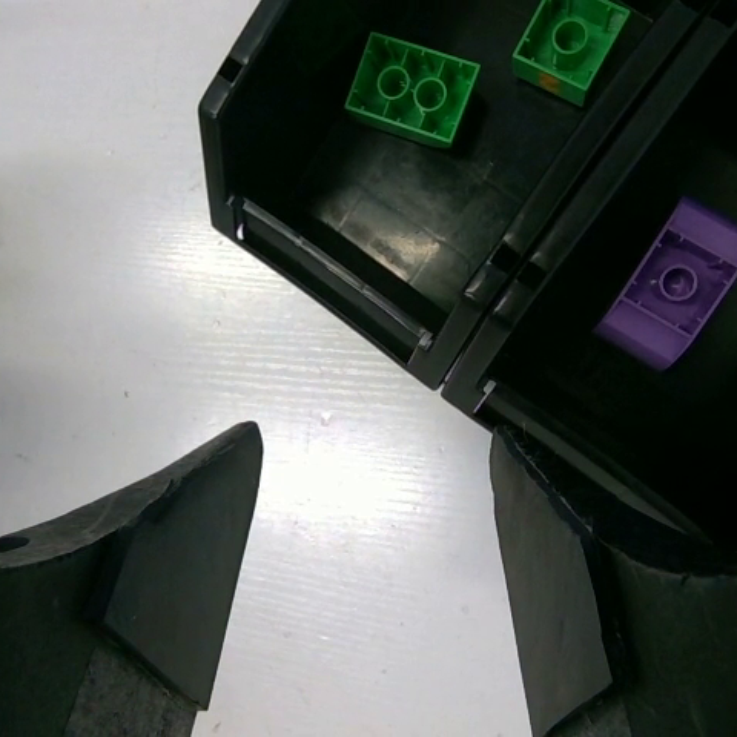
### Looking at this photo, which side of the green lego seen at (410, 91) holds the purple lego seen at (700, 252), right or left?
right

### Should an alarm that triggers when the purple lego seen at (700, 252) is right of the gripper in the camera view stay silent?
no

